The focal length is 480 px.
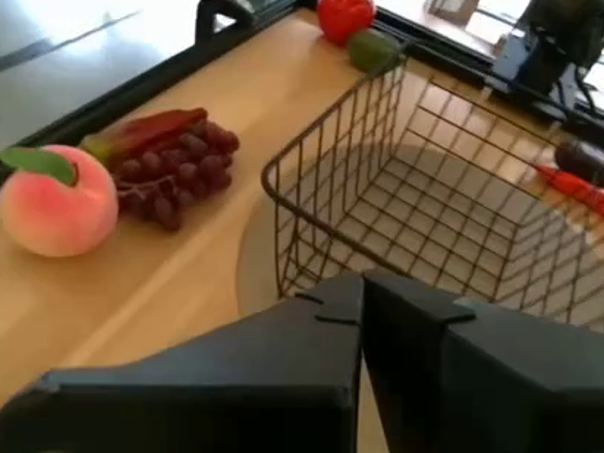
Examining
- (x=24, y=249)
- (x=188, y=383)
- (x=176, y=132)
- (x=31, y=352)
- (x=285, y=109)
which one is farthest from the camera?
(x=285, y=109)

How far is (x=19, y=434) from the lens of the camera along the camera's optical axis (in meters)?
0.040

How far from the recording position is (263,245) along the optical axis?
1.358 ft

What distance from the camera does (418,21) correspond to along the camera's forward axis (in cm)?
79.3

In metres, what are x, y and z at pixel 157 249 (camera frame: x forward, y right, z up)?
(0.388, -0.117, -0.019)

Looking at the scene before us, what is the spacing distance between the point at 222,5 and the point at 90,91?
4.560ft

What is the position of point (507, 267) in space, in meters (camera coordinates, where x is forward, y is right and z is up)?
(0.456, 0.200, -0.040)

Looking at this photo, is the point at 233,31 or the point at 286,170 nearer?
the point at 286,170

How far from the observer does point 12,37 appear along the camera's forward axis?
1.977m

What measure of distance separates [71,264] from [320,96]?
0.360m

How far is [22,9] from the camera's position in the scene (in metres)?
2.137

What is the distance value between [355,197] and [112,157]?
0.230m

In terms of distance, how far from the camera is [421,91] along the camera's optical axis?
656 millimetres

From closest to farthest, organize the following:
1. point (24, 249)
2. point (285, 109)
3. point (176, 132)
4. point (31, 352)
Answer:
point (31, 352), point (24, 249), point (176, 132), point (285, 109)

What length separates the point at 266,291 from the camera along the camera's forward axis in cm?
38.3

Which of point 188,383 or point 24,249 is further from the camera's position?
point 24,249

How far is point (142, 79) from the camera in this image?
20.07 inches

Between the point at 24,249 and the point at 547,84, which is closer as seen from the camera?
the point at 24,249

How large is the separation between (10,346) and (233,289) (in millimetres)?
154

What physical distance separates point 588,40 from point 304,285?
0.511 meters

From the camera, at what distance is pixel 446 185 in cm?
52.2

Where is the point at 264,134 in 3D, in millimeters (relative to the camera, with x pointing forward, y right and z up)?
(519, -41, 101)

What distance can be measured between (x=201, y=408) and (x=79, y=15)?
2.619 metres
